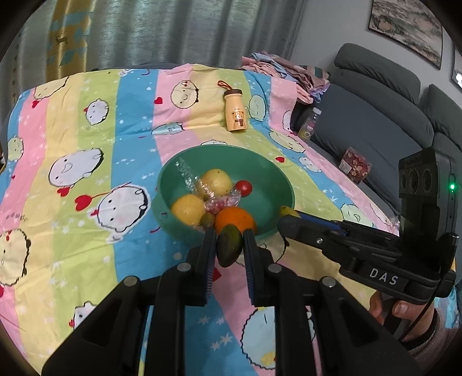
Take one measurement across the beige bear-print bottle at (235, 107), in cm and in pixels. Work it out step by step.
Physical size ~ 6.4 cm
Opposite edges: (224, 109), (244, 107)
Size in the image = sqrt((244 - 224)**2 + (109 - 107)**2) = 20 px
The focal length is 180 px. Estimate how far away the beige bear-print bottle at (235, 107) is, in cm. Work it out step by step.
Distance = focal length * physical size / size in the image = 180 * 6.4 / 20 = 57.6 cm
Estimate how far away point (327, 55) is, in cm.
86.2
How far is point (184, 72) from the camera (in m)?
0.44
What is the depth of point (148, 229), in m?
0.25
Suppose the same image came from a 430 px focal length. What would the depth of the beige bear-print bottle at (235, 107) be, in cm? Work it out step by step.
Distance = focal length * physical size / size in the image = 430 * 6.4 / 20 = 137.6 cm
